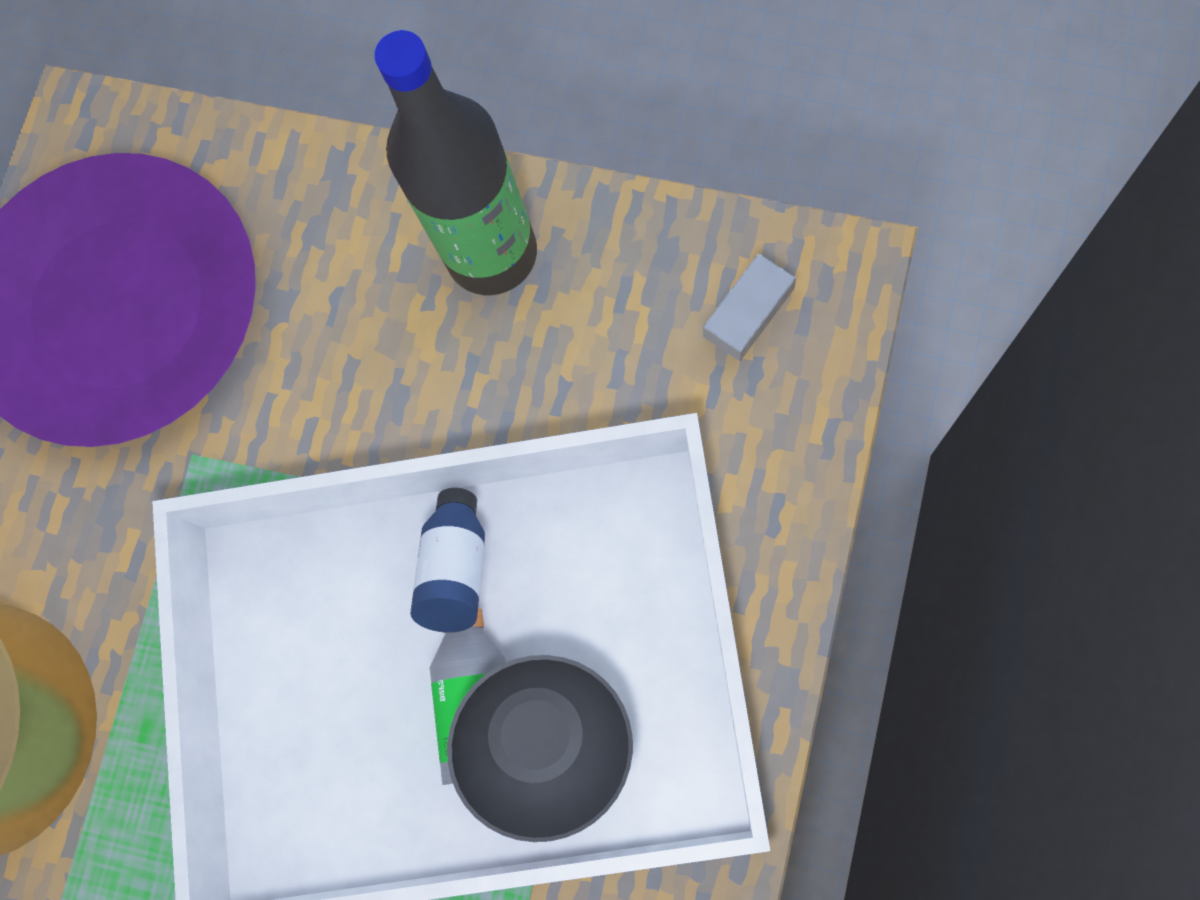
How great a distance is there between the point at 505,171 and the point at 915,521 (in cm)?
97.5

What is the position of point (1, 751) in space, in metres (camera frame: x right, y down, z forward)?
(-0.456, 0.230, 0.964)

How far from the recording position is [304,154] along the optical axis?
3.482ft

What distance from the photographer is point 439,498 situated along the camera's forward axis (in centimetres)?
93.4

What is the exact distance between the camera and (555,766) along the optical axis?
0.882 metres

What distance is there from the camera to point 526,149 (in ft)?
6.056

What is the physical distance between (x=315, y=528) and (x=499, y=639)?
0.169 metres

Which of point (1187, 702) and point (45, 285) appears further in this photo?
point (45, 285)

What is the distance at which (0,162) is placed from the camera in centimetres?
192.1

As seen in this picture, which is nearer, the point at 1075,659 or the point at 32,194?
the point at 1075,659

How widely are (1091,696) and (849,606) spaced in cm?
97.2

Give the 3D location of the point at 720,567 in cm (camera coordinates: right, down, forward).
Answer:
(8.3, 8.1, 87.2)

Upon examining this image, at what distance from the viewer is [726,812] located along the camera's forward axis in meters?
0.904

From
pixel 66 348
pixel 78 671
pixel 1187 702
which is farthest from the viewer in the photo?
pixel 66 348

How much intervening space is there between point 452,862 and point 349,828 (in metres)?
0.080

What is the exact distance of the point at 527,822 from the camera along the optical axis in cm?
85.2

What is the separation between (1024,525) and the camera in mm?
966
